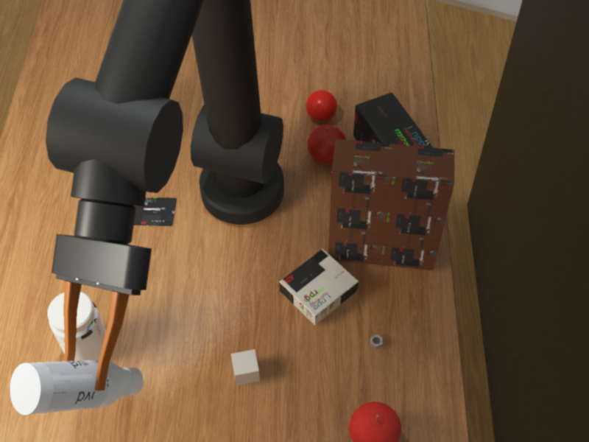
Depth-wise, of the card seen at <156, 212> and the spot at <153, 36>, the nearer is the spot at <153, 36>.
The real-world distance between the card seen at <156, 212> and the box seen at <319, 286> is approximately 0.29 m.
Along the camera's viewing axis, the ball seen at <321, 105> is 1.34 m out.
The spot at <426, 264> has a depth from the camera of 1.20 m.
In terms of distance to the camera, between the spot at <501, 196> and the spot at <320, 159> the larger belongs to the spot at <501, 196>.
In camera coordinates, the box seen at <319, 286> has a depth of 1.17 m.
